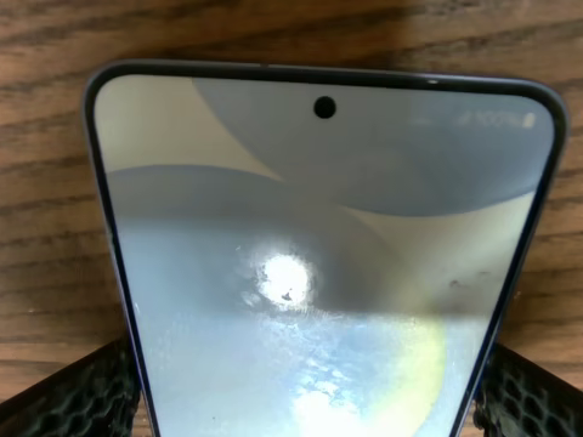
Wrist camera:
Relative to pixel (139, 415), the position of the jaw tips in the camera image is higher.
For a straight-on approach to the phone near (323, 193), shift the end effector 0 inches to the right and 2 inches up.
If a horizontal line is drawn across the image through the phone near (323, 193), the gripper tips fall below it.
